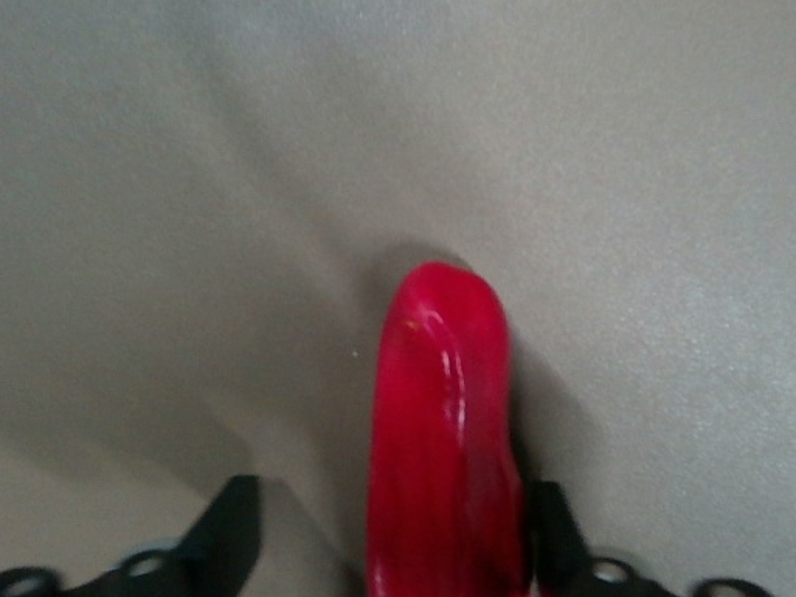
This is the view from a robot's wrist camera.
Q1. What's the sideways correction so the jaws line up with the chili @ x=444, y=464 in cm? Tell me briefly.
A1. Best guess: 1.3 cm to the right.

Q2. What's the tool-frame vertical offset between the gripper's line and the chili @ x=444, y=464 in cm? Tell me briefly.
A2. 3.3 cm up in the wrist view.

